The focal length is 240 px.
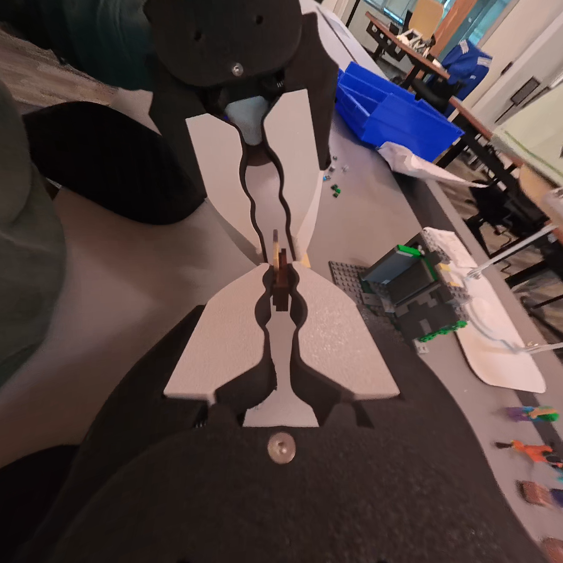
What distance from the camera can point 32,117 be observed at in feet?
0.767

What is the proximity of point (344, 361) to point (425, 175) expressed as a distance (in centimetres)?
59.7

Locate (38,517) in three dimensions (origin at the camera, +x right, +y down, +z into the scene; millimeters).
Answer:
(-116, 113, 113)

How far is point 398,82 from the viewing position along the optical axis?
10.841ft

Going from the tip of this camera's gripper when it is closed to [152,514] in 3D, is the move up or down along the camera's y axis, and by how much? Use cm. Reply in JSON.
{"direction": "down", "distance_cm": 4.9}

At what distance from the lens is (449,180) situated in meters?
0.501

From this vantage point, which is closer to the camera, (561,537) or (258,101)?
(258,101)

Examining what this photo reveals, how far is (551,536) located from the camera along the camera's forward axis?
0.770 ft

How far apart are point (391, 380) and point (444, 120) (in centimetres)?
84.7

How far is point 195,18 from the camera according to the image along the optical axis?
0.369 ft

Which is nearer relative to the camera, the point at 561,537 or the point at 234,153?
the point at 234,153

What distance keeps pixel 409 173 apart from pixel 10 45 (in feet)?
7.590

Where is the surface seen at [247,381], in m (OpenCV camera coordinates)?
(-0.010, 0.029, 0.068)

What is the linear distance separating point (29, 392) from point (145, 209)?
167 millimetres

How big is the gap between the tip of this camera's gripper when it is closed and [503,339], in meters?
0.433

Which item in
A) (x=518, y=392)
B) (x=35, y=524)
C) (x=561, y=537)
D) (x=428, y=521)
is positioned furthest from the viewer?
(x=518, y=392)

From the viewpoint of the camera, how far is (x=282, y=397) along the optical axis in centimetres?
20.4

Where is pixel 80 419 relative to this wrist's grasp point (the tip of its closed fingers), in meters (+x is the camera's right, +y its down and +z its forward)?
(-0.127, 0.095, 0.005)

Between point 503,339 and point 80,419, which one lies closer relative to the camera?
point 80,419

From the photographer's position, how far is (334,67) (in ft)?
0.396

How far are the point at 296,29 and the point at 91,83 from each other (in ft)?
6.887

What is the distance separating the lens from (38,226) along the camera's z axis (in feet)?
0.559

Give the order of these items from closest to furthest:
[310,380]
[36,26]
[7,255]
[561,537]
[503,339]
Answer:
1. [310,380]
2. [7,255]
3. [36,26]
4. [561,537]
5. [503,339]

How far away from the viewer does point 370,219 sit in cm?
42.4

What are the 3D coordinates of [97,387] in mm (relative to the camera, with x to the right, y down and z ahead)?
(-125, 72, 160)

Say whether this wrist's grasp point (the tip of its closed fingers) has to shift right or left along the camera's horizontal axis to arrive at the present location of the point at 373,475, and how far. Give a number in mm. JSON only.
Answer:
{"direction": "right", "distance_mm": 18}

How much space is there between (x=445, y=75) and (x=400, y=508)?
387.5 centimetres
